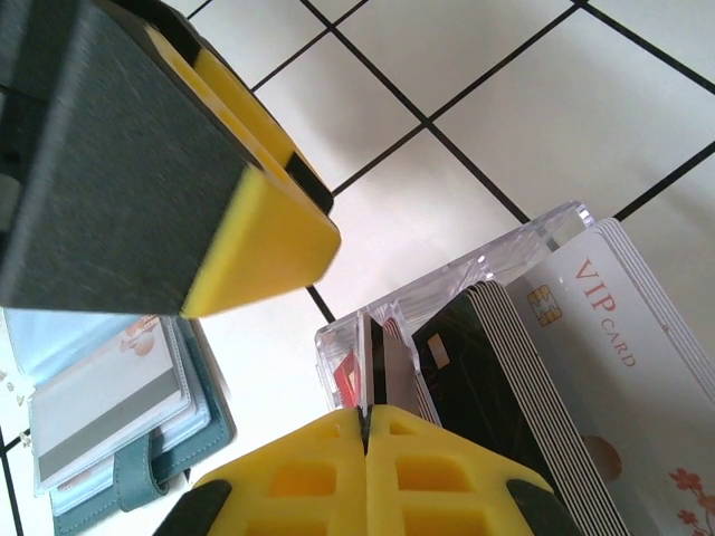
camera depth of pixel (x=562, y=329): 13.4 cm.
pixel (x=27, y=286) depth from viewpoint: 8.3 cm.
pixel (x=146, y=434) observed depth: 21.0 cm.
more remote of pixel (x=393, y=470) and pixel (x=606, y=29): Pixel (x=606, y=29).
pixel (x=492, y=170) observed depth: 21.5 cm.
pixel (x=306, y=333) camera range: 21.7 cm.
